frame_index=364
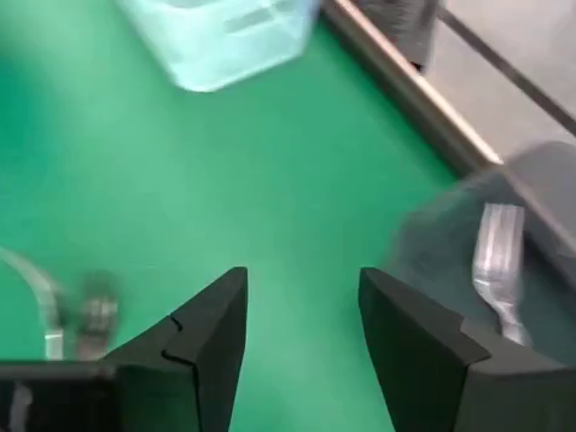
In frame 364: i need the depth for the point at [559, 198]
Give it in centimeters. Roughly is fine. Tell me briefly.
It's 22 centimeters away.

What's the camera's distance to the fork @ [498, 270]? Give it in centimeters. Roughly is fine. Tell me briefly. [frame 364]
21 centimeters.

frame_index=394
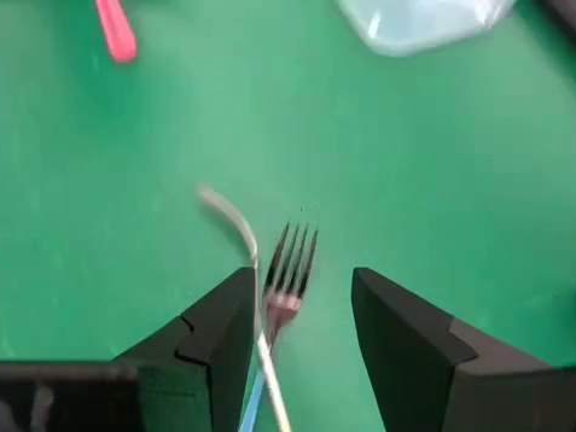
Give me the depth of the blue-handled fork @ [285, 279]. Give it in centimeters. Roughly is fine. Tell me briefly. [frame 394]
22 centimeters.

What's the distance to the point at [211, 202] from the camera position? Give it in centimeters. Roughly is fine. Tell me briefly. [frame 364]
The point at [211, 202] sits about 28 centimeters away.

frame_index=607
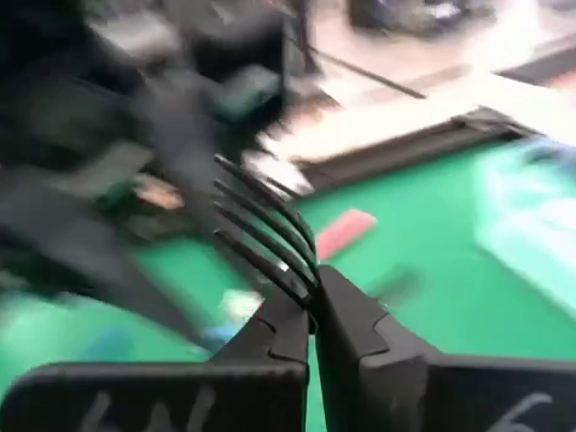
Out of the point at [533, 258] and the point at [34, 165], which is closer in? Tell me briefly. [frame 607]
Looks like the point at [34, 165].

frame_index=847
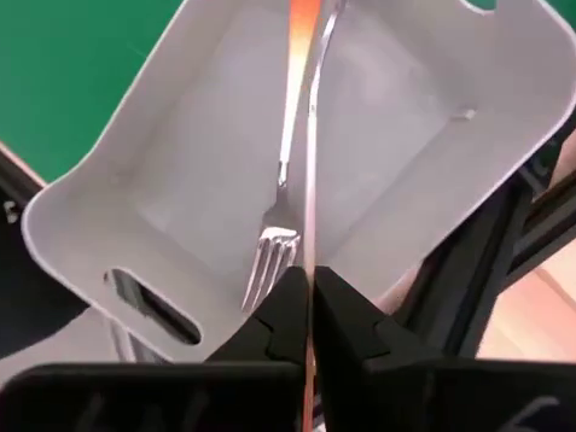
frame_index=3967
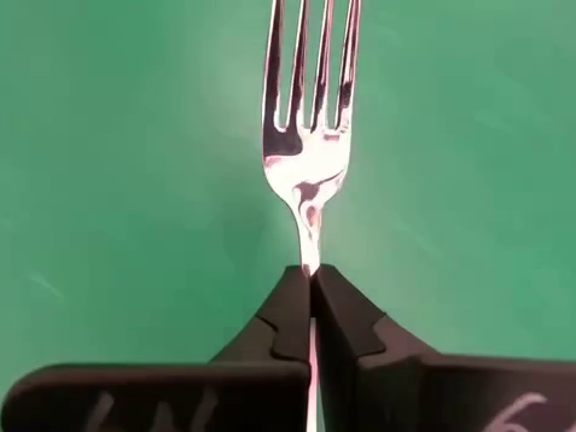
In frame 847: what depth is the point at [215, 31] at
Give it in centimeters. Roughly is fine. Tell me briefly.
About 20 centimeters from the camera.

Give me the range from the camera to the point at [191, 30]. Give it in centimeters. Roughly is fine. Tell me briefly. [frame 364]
26 centimeters from the camera.

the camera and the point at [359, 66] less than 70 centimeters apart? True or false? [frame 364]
true

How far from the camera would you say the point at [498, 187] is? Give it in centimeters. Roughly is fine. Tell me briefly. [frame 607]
Approximately 45 centimeters.

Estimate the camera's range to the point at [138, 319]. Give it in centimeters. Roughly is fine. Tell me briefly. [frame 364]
I'd estimate 24 centimeters.

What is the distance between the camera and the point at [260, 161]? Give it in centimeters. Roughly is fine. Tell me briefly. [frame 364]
It's about 30 centimeters away.

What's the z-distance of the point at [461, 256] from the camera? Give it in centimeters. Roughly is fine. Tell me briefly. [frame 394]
I'd say 24 centimeters.

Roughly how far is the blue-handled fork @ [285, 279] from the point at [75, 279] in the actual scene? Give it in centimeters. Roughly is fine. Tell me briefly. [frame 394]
The distance is about 12 centimeters.

